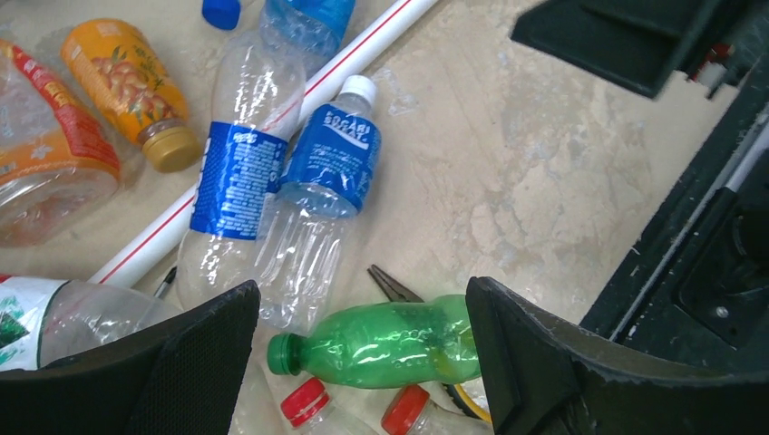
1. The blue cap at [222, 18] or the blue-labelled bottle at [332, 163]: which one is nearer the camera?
the blue-labelled bottle
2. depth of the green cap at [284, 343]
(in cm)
roughly 29.0 centimeters
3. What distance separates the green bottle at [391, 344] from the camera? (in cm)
roughly 26.6 centimeters
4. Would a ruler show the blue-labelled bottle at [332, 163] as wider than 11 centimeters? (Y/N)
N
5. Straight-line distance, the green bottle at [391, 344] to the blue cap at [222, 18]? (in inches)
roughly 12.0 inches
